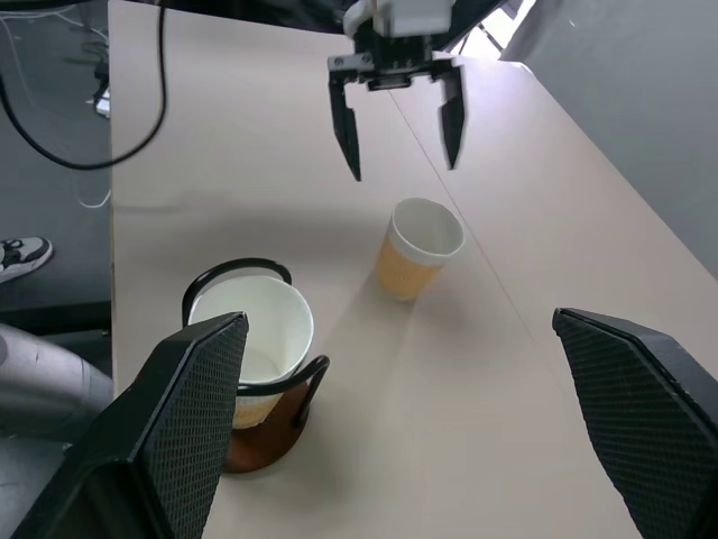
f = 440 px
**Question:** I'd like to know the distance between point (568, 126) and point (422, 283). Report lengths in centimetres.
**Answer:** roughly 60.1 cm

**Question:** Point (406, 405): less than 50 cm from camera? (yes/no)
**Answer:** yes

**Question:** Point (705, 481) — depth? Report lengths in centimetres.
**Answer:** roughly 6.0 cm

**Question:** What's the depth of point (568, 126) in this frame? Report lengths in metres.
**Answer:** roughly 0.838 m

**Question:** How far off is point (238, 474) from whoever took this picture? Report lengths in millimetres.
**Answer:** roughly 317 mm

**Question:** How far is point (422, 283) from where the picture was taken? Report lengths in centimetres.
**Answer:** roughly 43.7 cm

